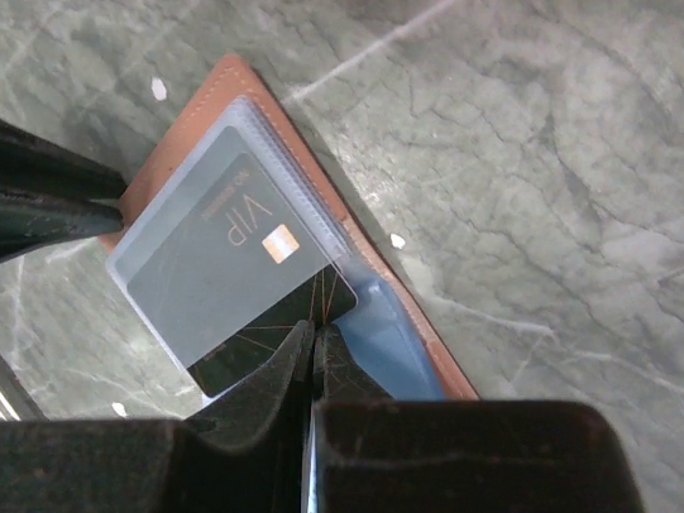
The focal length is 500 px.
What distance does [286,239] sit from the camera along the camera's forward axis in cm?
14.7

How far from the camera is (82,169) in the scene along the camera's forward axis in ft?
0.565

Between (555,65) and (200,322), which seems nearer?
(555,65)

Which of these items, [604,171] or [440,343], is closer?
[604,171]

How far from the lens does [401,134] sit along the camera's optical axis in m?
0.131

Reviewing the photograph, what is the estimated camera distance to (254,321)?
161 mm

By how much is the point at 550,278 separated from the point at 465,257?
0.022 meters

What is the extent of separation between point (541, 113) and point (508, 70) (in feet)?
0.041

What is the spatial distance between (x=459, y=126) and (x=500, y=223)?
2.6 cm

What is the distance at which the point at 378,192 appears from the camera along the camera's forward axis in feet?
0.457

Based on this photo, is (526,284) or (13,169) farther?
(13,169)

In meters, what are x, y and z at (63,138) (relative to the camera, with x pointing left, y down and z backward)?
(0.114, -0.049, -0.203)

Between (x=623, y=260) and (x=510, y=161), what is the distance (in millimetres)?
35

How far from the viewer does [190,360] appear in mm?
183

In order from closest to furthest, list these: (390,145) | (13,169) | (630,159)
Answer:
(630,159) → (390,145) → (13,169)

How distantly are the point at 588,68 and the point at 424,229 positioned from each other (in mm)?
53

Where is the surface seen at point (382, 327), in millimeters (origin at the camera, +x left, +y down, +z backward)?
(-12, 20, -142)

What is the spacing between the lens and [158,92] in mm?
170

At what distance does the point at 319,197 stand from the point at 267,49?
4.5 cm

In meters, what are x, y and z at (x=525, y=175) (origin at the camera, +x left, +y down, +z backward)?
(-0.044, -0.019, -0.119)

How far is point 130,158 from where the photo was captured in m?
0.186

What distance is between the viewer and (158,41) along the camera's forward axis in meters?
0.163

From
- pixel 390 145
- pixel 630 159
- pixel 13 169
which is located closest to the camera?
pixel 630 159
